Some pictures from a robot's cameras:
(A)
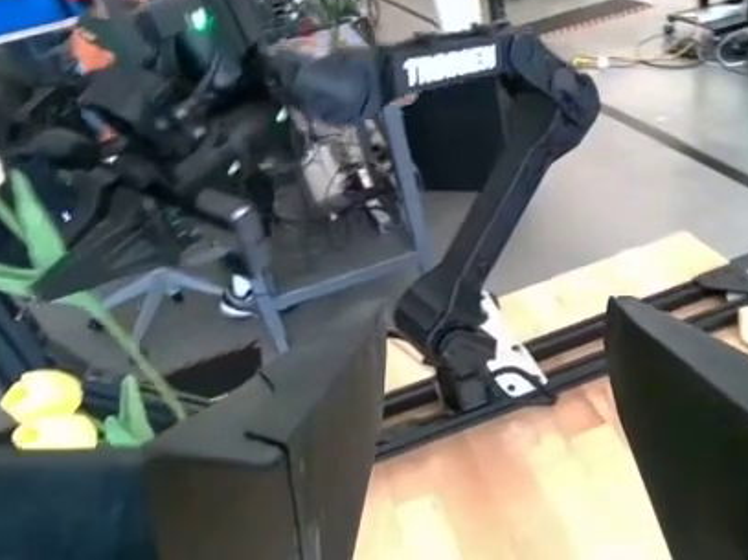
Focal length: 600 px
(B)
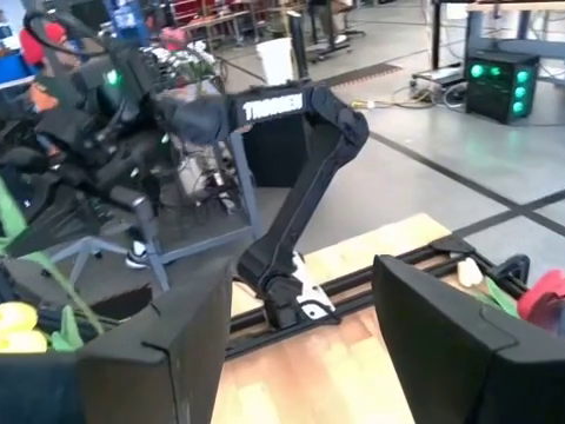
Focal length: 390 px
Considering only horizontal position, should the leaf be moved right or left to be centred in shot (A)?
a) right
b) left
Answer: a
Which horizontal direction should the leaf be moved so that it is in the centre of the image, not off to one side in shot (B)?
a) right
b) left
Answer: a
